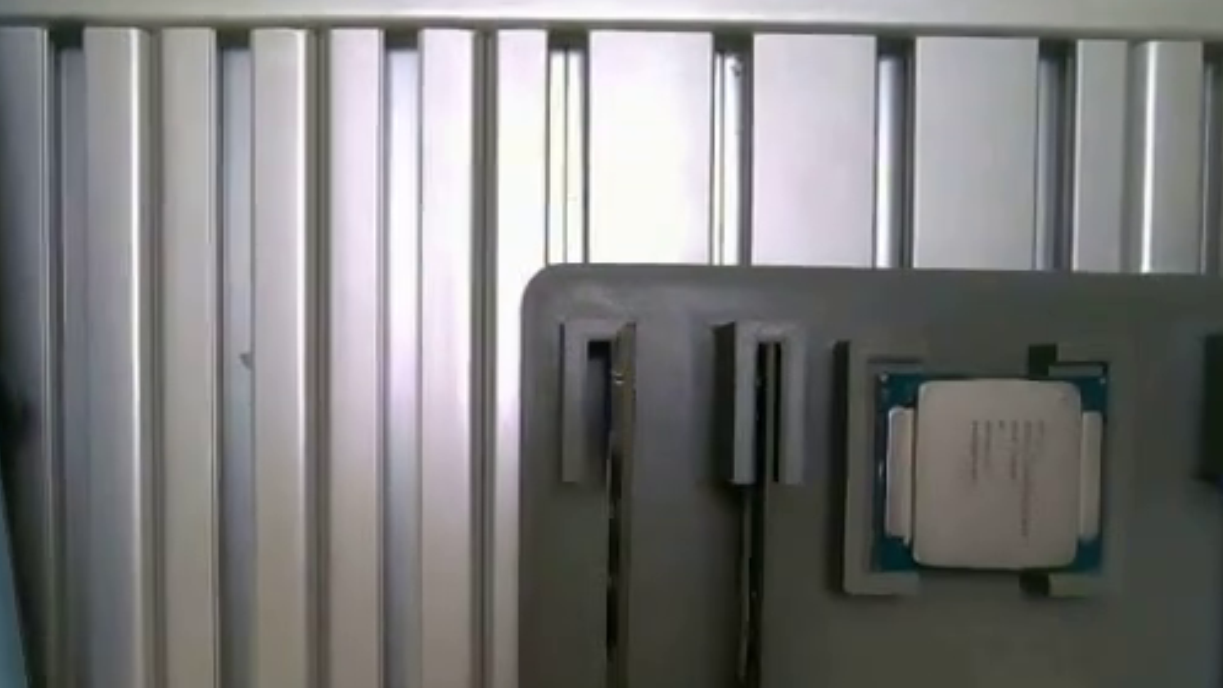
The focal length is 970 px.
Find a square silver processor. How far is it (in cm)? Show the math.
Pixel: (988, 450)
Edge pixels: (890, 474), (1096, 474)
Size in the image = 1096 - 890 = 206 px
True size ~ 4.7 cm
Depth = focal length * true size / size in the image = 970 * 4.7 / 206 = 22.1 cm
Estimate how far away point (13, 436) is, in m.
0.233
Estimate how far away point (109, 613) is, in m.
0.234
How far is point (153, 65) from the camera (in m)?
0.232
